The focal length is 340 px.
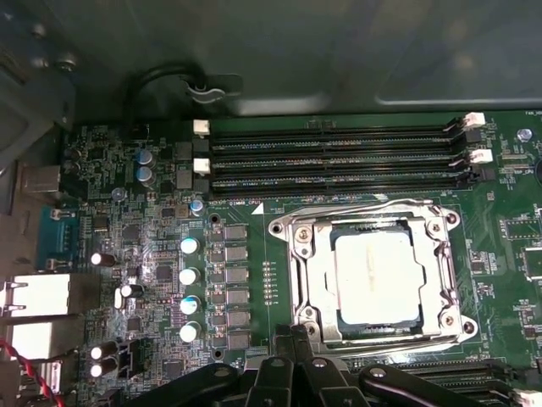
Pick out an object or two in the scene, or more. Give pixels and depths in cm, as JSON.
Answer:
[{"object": "cpu cover", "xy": [439, 271], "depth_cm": 16.8}]

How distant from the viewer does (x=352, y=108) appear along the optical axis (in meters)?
0.187

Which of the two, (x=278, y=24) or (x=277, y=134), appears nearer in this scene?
(x=278, y=24)

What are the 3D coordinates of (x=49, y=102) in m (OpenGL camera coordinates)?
(-0.086, 0.041, -0.129)

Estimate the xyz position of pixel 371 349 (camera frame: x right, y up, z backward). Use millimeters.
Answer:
(49, -69, -162)

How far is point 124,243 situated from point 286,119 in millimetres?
109

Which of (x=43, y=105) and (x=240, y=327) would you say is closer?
(x=43, y=105)

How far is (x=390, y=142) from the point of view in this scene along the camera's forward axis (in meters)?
0.185

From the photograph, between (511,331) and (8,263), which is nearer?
(8,263)

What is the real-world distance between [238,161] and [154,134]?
49 millimetres

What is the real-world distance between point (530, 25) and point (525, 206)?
96 mm

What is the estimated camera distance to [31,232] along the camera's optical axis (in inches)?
6.02

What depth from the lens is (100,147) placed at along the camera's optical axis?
181mm

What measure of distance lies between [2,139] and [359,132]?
6.30 inches

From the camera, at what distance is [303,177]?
0.180 m

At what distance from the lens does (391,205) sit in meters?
0.178

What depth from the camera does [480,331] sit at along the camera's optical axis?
0.552 ft

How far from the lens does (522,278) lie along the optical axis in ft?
0.574
